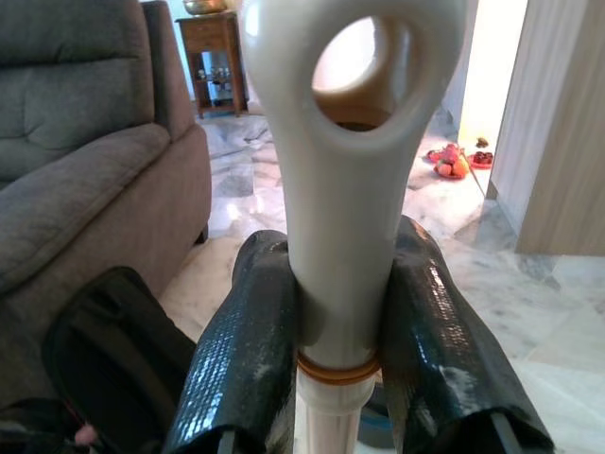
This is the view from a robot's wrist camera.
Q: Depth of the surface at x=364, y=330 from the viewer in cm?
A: Maybe 8.2 centimetres.
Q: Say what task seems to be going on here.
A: The gripper seems to be grasping a cream-coloured pole, perhaps to move or use it.
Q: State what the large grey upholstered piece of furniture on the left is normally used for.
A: It is normally used for sitting and relaxing.
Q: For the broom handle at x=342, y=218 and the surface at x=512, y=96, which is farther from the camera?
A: My answer is the surface at x=512, y=96.
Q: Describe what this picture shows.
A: A gripper with dark, shiny fingers holds a cream-coloured pole with a hole near its top, in a home with a marble-patterned floor, a grey sofa on the left, and a wooden stand and red fruit-like items in the background.
